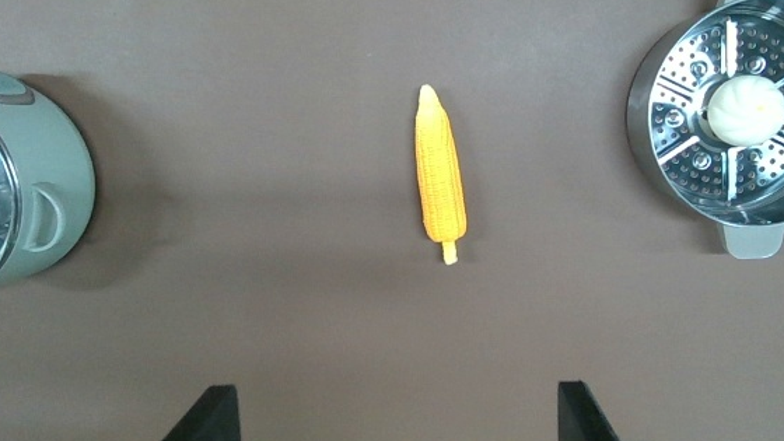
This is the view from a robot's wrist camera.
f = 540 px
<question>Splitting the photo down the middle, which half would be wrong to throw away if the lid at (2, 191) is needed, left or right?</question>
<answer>Left.</answer>
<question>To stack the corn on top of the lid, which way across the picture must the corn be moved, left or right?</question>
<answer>Left.</answer>
